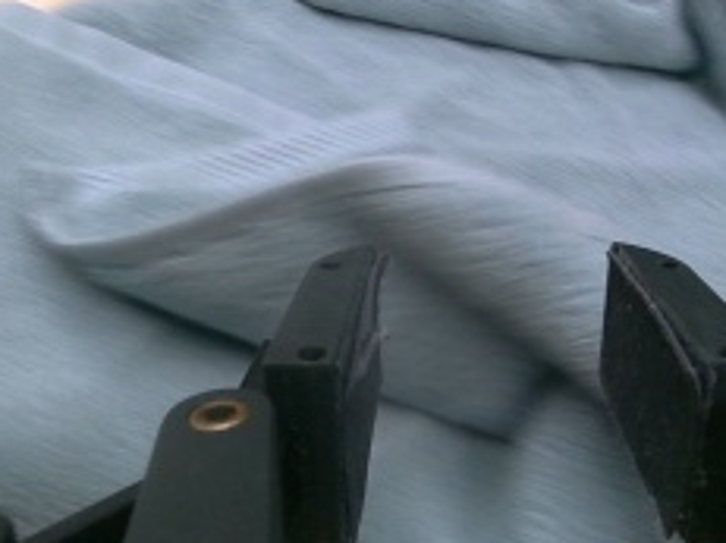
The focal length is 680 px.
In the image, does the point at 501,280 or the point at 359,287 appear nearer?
the point at 359,287

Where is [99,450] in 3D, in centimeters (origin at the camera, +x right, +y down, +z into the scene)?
(-5.9, 4.1, 16.1)

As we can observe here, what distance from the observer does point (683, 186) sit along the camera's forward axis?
0.916 ft

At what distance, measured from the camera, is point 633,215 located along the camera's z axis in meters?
0.265

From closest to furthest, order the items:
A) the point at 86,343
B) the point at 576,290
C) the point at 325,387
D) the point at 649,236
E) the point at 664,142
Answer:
the point at 325,387 → the point at 576,290 → the point at 86,343 → the point at 649,236 → the point at 664,142

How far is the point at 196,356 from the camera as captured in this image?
184mm

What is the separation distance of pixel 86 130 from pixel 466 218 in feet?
0.423

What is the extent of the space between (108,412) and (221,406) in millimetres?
106

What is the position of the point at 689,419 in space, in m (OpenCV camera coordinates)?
(0.036, 0.016, 0.073)

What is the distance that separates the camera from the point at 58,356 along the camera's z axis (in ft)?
0.571

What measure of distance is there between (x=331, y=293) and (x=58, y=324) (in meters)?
0.115

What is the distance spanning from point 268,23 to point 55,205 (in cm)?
14.3

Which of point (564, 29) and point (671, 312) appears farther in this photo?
point (564, 29)

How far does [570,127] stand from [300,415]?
254 millimetres

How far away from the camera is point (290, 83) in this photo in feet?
0.896

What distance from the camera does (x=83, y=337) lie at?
0.179 m

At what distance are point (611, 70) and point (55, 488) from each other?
1.001ft

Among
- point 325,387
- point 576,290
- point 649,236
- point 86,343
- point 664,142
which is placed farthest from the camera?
point 664,142

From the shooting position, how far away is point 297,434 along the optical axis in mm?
76

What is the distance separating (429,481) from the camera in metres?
0.172

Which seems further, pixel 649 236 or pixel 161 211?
pixel 649 236

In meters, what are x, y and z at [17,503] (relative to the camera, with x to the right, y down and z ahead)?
(-0.072, 0.049, 0.151)

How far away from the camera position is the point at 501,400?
0.180 meters
